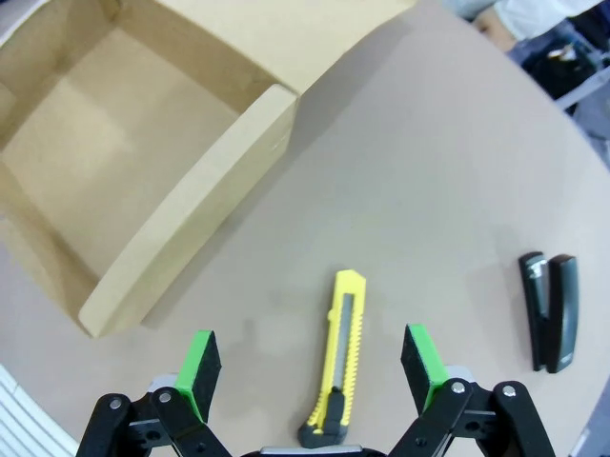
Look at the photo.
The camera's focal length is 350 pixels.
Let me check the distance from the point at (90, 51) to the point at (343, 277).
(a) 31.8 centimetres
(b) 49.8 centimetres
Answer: (a) 31.8 centimetres
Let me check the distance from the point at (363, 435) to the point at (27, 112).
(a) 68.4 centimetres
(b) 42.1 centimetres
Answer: (b) 42.1 centimetres
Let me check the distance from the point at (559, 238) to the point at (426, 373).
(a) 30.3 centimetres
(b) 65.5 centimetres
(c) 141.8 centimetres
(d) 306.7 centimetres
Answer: (a) 30.3 centimetres
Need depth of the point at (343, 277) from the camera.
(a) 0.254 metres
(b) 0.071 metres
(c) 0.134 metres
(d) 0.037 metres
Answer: (a) 0.254 metres
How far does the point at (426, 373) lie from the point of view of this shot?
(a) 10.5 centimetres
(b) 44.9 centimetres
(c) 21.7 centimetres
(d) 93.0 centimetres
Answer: (a) 10.5 centimetres
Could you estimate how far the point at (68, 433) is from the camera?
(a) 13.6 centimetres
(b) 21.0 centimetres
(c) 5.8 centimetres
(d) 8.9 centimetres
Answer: (b) 21.0 centimetres
